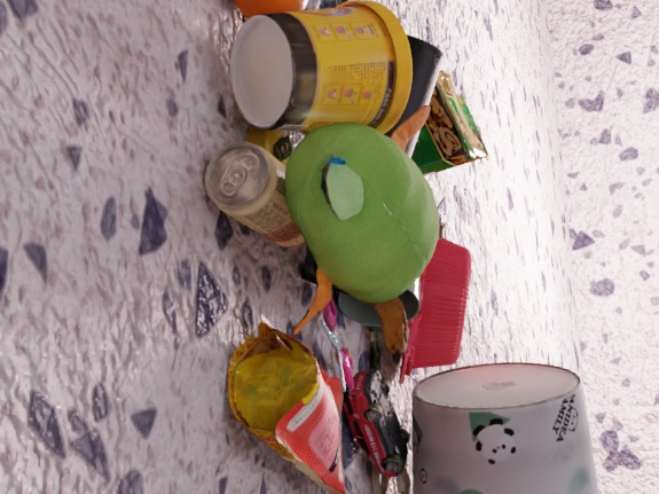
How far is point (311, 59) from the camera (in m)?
0.824
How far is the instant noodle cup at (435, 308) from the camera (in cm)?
120.1
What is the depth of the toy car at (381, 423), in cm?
107.0
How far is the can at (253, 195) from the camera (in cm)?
85.2
